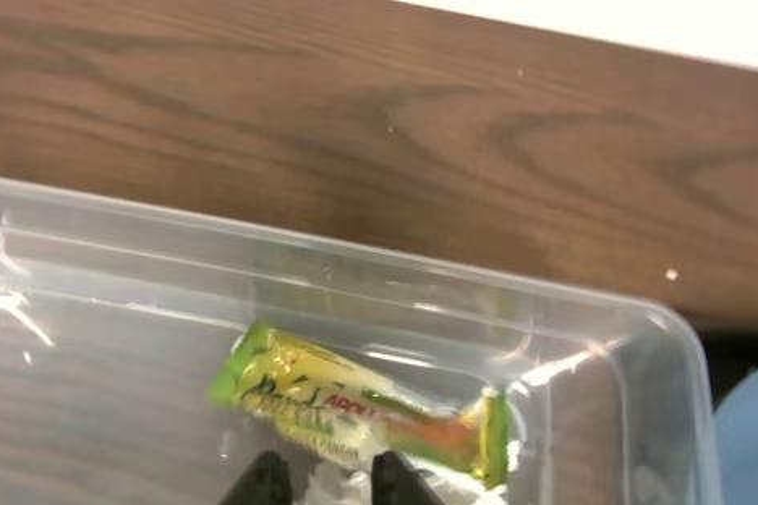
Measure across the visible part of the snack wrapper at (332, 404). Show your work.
Actual size ≈ 13.2 cm
Edge pixels: (221, 372), (506, 454)
Size in the image = √((506 − 221)² + (454 − 372)²) = 297 px
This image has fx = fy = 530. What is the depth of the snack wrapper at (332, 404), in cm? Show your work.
Distance from the camera = focal length × actual size / size in the image = 530 × 13.2 / 297 = 23.6 cm
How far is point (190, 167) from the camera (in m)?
0.308
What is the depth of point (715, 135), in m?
0.344
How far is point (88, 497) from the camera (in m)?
0.239
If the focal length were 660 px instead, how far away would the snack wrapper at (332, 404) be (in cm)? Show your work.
Distance from the camera = focal length × actual size / size in the image = 660 × 13.2 / 297 = 29.3 cm
